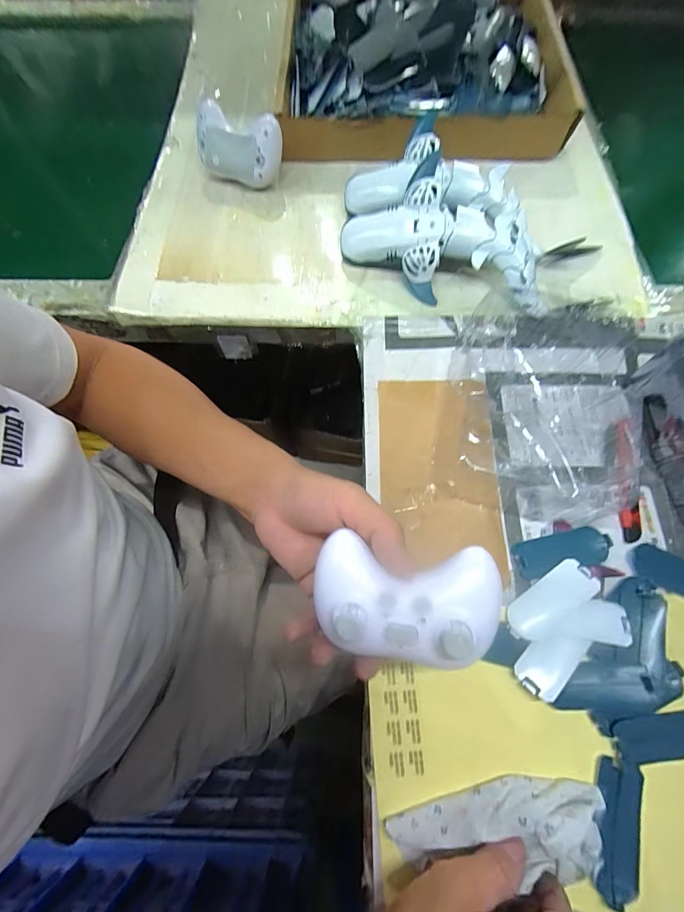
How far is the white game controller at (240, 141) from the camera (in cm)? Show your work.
Opposite edges: (204, 99), (273, 185)
Physical size ~ 14.2 cm
Size in the image = sqrt((273 - 204)**2 + (185 - 99)**2) = 110 px
Focal length ~ 380 px
Depth = focal length * physical size / size in the image = 380 * 14.2 / 110 = 49.1 cm
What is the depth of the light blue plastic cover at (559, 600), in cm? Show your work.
Opposite edges: (511, 631), (589, 570)
Physical size ~ 8.4 cm
Size in the image = sqrt((589 - 511)**2 + (631 - 570)**2) = 99 px
Depth = focal length * physical size / size in the image = 380 * 8.4 / 99 = 32.2 cm
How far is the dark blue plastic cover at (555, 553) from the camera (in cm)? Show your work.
Opposite edges: (515, 563), (611, 541)
Physical size ~ 8.7 cm
Size in the image = sqrt((611 - 515)**2 + (563 - 541)**2) = 98 px
Depth = focal length * physical size / size in the image = 380 * 8.7 / 98 = 33.7 cm
